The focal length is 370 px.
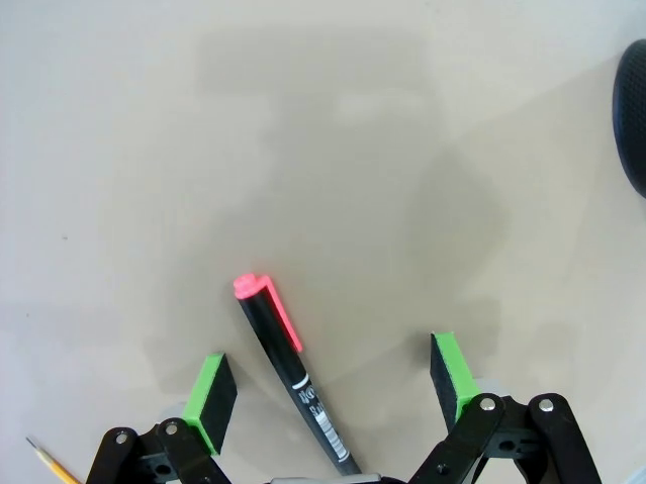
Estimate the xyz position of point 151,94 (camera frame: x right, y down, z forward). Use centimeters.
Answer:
(-6.2, -5.4, 11.6)

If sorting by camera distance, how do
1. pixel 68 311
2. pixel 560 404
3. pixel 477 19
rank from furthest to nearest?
pixel 68 311 > pixel 477 19 > pixel 560 404

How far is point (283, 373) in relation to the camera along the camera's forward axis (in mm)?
139

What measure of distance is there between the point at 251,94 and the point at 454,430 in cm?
12.1

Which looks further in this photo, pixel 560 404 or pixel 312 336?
pixel 312 336

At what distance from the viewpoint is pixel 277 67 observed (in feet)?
0.376

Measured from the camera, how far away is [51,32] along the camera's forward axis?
0.343 feet

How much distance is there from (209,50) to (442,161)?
0.091 meters

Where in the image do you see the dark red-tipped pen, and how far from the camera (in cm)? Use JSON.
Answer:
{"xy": [287, 368], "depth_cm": 13.8}

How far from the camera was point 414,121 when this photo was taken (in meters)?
0.121

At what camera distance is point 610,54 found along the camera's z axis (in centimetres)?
10.9

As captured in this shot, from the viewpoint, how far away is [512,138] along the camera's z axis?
4.80 inches

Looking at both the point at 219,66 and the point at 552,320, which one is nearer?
the point at 219,66

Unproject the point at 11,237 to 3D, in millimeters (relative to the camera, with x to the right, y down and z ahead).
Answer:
(-150, -3, 131)

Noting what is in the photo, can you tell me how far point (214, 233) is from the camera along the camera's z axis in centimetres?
13.2

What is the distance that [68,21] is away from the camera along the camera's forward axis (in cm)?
10.4

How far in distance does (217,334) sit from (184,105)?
91 mm

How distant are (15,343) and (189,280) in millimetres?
128
